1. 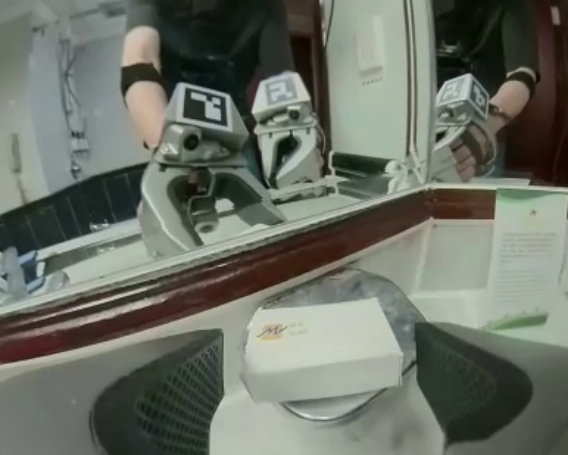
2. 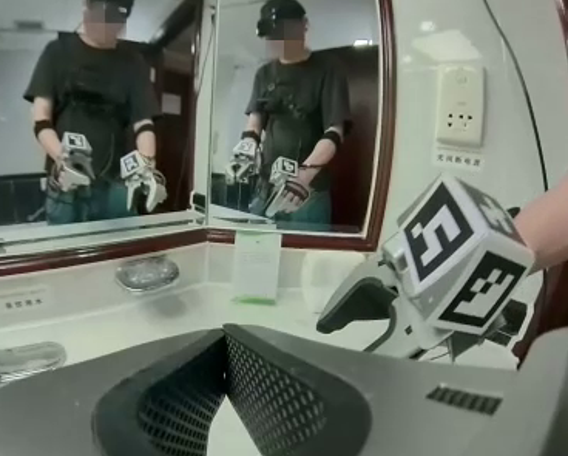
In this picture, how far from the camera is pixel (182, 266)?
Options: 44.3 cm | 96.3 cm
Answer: 44.3 cm
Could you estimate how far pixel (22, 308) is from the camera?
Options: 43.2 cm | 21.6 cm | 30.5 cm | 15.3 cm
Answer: 21.6 cm
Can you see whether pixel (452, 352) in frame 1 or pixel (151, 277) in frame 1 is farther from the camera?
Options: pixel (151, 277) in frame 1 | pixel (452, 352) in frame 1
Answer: pixel (151, 277) in frame 1
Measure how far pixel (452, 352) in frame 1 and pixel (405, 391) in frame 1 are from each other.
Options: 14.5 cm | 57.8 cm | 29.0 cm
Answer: 14.5 cm
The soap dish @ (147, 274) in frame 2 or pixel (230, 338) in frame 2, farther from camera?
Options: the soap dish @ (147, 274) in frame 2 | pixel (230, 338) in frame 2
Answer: the soap dish @ (147, 274) in frame 2
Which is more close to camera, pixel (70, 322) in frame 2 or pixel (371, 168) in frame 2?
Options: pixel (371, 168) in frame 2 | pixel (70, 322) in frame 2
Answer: pixel (70, 322) in frame 2
